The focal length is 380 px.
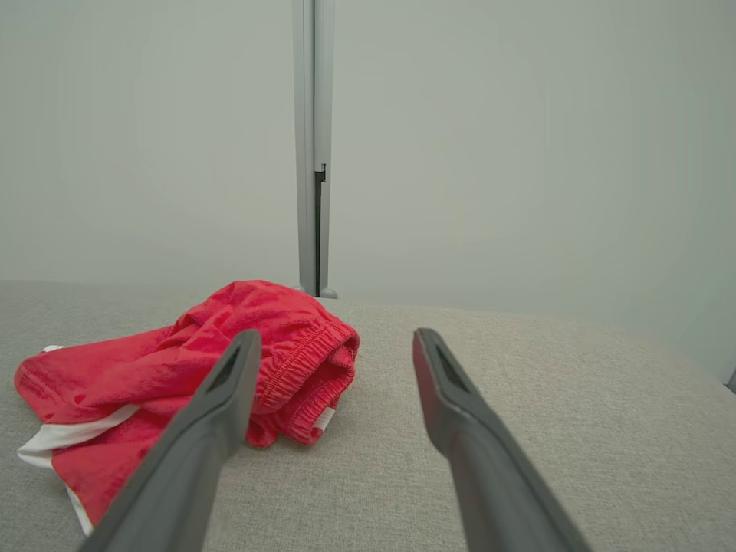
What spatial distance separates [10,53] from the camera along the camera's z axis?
0.687 metres

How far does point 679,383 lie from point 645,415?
9.5 cm

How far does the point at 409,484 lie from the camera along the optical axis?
9.01 inches

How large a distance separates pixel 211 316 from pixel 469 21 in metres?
0.664

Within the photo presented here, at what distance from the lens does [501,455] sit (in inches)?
2.67

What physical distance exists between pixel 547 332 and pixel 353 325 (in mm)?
226

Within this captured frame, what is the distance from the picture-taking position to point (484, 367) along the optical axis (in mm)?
363

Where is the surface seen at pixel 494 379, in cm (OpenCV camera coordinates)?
(11.2, 9.4, 34.5)

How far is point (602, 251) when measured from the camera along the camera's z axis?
2.573ft

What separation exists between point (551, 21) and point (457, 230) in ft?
1.187

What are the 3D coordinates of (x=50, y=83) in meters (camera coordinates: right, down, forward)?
(-0.632, -0.388, 0.707)

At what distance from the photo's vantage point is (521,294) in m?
0.825

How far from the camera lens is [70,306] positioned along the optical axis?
0.417 m

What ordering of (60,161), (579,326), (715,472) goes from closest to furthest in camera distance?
(715,472) → (579,326) → (60,161)

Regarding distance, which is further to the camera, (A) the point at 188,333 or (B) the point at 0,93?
(B) the point at 0,93

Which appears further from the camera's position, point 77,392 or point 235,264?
point 235,264

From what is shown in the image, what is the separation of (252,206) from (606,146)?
0.667m

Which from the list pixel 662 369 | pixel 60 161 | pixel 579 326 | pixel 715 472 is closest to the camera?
pixel 715 472

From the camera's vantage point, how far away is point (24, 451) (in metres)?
0.181

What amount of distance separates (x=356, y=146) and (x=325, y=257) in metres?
0.231

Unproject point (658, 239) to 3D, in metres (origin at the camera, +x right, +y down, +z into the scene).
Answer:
(0.550, -0.068, 0.771)

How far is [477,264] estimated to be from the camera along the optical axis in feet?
2.643

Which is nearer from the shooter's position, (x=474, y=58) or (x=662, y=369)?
(x=662, y=369)
